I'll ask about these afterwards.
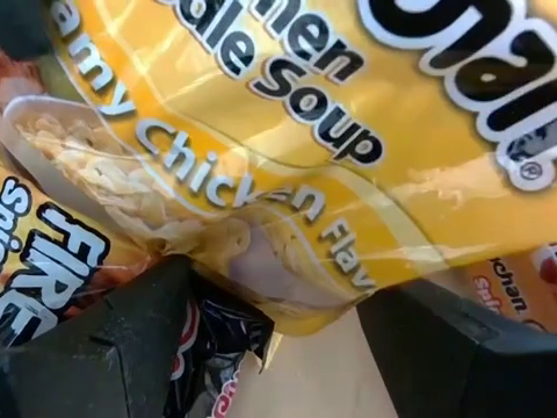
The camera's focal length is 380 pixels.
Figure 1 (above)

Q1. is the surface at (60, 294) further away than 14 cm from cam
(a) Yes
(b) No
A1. (b) No

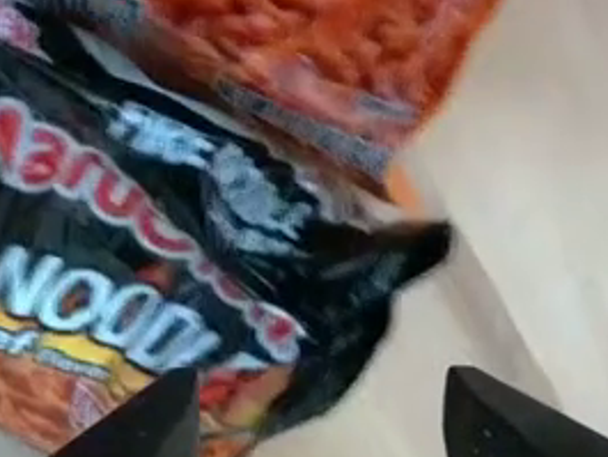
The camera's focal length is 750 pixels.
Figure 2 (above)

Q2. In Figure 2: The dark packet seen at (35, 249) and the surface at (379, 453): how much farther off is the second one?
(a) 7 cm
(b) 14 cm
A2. (a) 7 cm

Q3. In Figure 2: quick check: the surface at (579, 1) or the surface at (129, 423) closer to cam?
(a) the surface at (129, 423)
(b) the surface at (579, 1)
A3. (a) the surface at (129, 423)

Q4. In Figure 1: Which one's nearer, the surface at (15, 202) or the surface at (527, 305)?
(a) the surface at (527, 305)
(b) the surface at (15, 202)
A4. (b) the surface at (15, 202)

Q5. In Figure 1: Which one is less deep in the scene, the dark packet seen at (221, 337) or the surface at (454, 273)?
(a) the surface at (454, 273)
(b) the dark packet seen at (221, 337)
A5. (b) the dark packet seen at (221, 337)

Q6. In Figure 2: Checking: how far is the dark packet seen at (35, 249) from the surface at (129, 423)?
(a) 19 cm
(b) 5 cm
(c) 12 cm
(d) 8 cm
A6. (d) 8 cm

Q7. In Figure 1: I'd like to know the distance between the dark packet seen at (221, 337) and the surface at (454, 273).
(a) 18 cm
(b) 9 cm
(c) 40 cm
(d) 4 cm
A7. (b) 9 cm

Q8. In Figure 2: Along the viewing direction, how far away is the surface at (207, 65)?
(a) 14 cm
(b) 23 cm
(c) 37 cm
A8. (a) 14 cm

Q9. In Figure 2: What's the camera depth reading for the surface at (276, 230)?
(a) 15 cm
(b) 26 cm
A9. (a) 15 cm

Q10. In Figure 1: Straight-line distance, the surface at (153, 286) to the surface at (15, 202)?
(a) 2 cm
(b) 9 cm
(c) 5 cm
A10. (c) 5 cm

